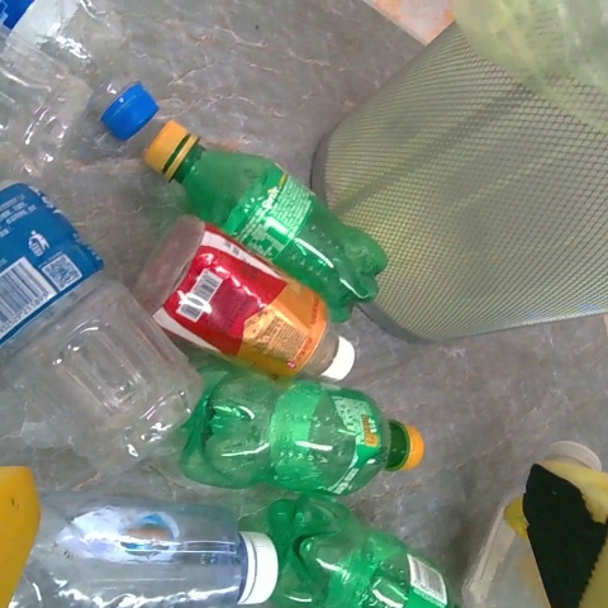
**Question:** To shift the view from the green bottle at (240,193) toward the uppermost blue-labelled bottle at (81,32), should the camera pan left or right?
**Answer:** left

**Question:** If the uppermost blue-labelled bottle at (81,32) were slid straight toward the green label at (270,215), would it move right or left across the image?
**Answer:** right

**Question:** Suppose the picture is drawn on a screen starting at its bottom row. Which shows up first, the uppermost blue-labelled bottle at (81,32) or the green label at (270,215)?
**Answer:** the green label

